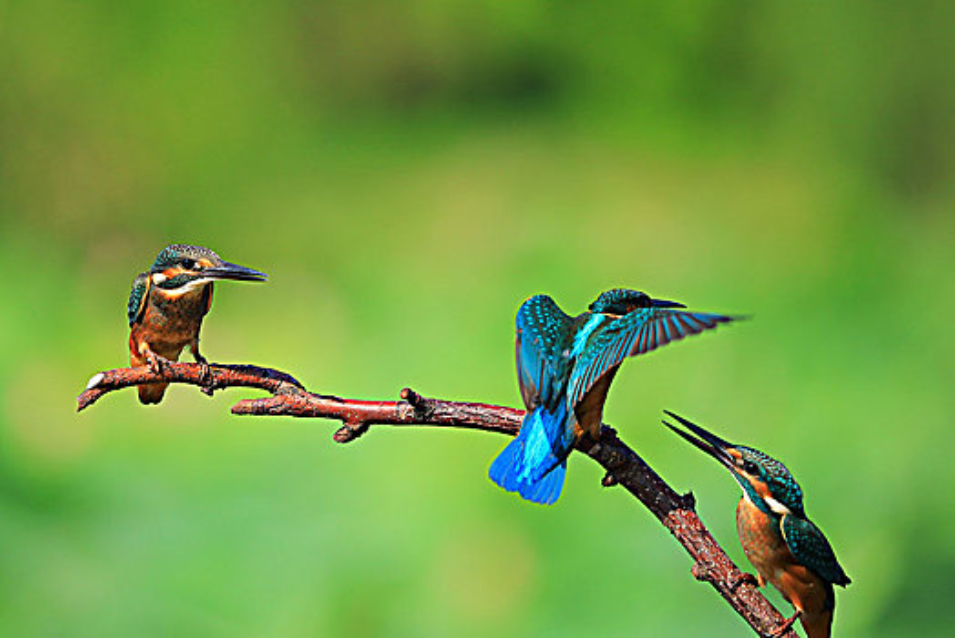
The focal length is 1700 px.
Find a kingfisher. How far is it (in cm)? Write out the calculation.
Location: (578, 376)
Edges: (496, 482), (642, 292)
Size in the image = √((642 - 496)² + (482 - 292)²) = 240 px
Physical size ≈ 10.8 cm
Distance = focal length · physical size / size in the image = 1700 · 10.8 / 240 = 76.5 cm
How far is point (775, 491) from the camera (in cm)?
80.8
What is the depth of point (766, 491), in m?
0.809
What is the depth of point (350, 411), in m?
0.784
